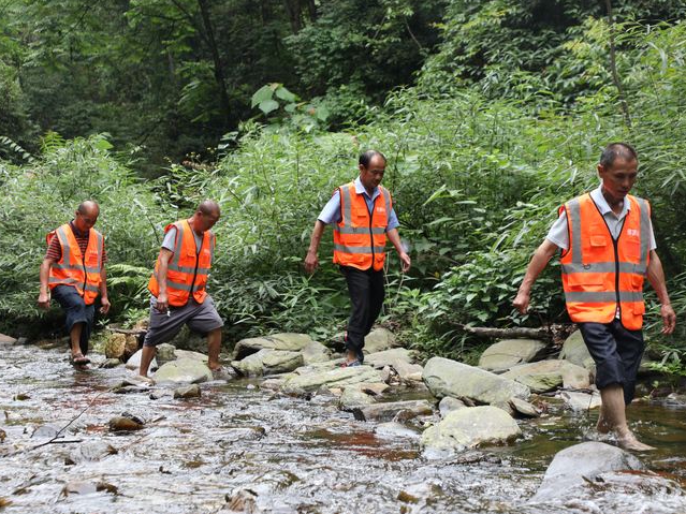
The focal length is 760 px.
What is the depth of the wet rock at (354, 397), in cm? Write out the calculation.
Opposite edges: (339, 395), (374, 402)
Real size ≈ 27.0 cm
Size in pixels = √((374 − 339)² + (402 − 395)²) = 36 px
Depth = focal length × real size ÷ size in pixels = 760 × 27.0 ÷ 36 = 570.0 cm
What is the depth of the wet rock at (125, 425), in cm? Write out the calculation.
Opposite edges: (107, 424), (143, 423)
Real size ≈ 23.7 cm
Size in pixels = √((143 − 107)² + (424 − 423)²) = 36 px
Depth = focal length × real size ÷ size in pixels = 760 × 23.7 ÷ 36 = 500.3 cm
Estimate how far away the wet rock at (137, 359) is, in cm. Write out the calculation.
Opposite edges: (125, 365), (158, 365)
Real size ≈ 36.9 cm
Size in pixels = 158 − 125 = 33 px
Depth = focal length × real size ÷ size in pixels = 760 × 36.9 ÷ 33 = 849.8 cm
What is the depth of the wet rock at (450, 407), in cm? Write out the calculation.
Opposite edges: (440, 416), (465, 404)
Real size ≈ 19.6 cm
Size in pixels = √((465 − 440)² + (416 − 404)²) = 28 px
Depth = focal length × real size ÷ size in pixels = 760 × 19.6 ÷ 28 = 532.0 cm
